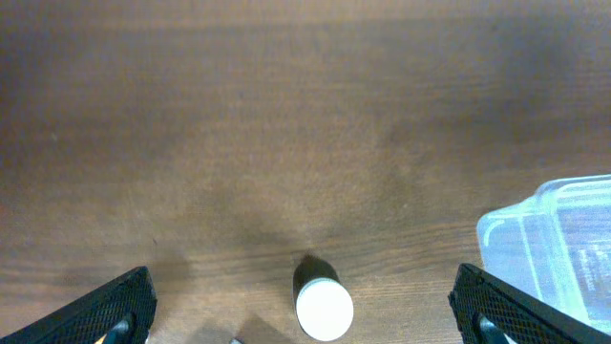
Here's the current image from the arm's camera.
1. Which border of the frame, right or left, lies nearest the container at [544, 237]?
Right.
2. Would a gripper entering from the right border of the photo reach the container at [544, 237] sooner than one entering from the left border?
Yes.
